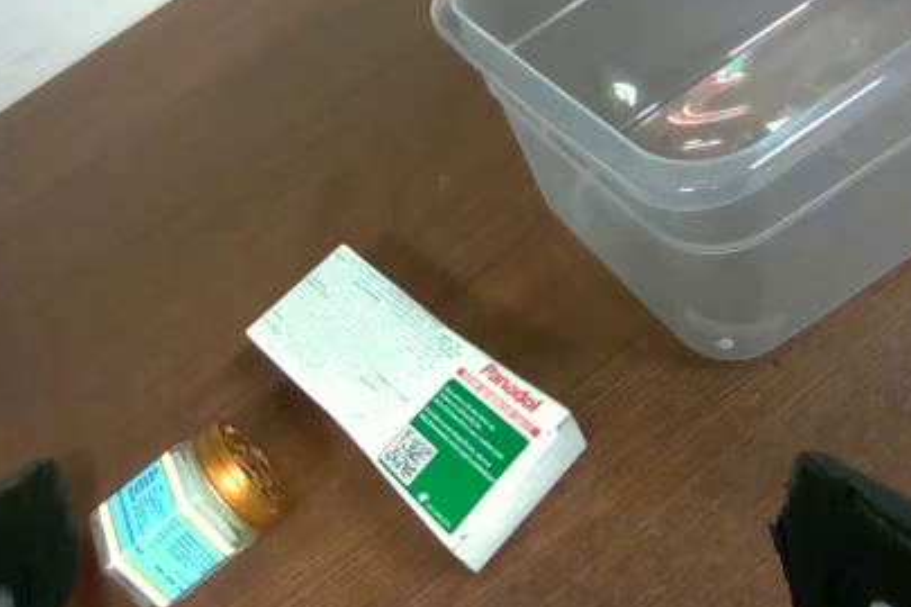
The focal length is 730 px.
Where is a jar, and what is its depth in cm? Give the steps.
Pixel: (199, 504)
Opposite edges: (146, 467), (224, 563)
Size in pixels = √((224 - 146)² + (563 - 467)²) = 124 px
True size ≈ 3.9 cm
Distance from the camera = focal length × true size / size in pixels = 730 × 3.9 / 124 = 23.0 cm
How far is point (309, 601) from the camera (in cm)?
22.9
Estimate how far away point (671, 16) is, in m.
0.29
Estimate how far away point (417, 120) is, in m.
0.36
